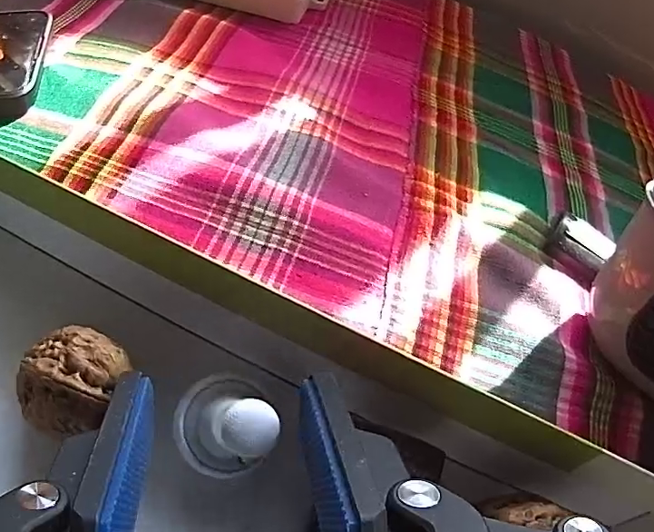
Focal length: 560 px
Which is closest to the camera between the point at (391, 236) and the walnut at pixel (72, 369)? walnut at pixel (72, 369)
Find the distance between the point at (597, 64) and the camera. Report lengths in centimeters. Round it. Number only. 38
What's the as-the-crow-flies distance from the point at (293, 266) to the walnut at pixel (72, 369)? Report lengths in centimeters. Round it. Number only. 8
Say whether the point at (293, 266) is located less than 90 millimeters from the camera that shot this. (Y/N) N
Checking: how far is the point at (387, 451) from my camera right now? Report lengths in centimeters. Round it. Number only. 10
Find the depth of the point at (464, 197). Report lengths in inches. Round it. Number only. 9
